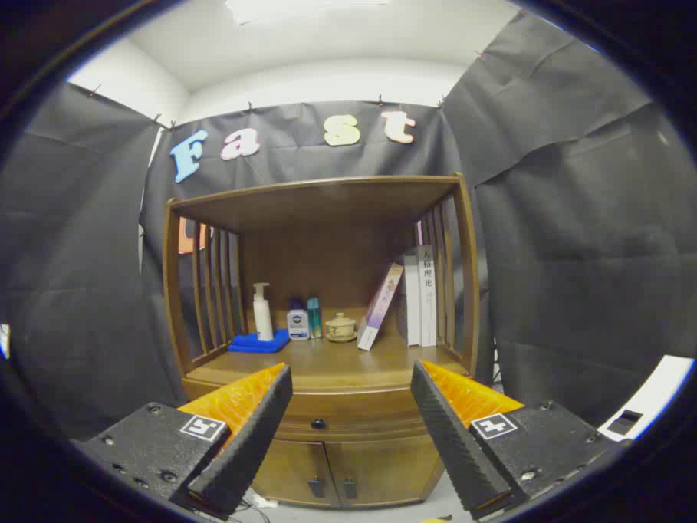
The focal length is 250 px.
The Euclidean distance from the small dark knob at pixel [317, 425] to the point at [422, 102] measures 196.7 centimeters.
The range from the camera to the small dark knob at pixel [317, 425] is 34.4 centimeters.
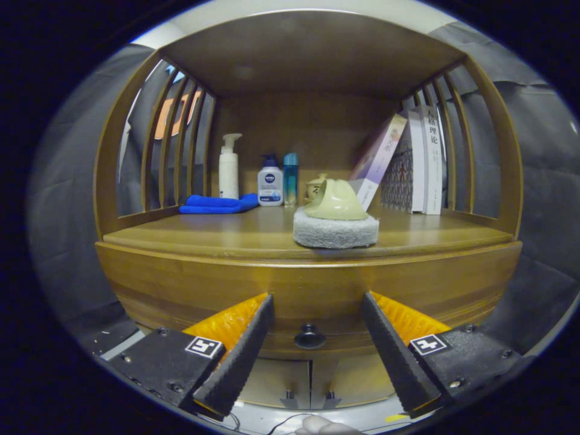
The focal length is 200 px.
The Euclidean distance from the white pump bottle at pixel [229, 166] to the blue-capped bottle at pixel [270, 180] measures 10.6 centimeters.
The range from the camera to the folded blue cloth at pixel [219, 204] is 36.8 centimeters.
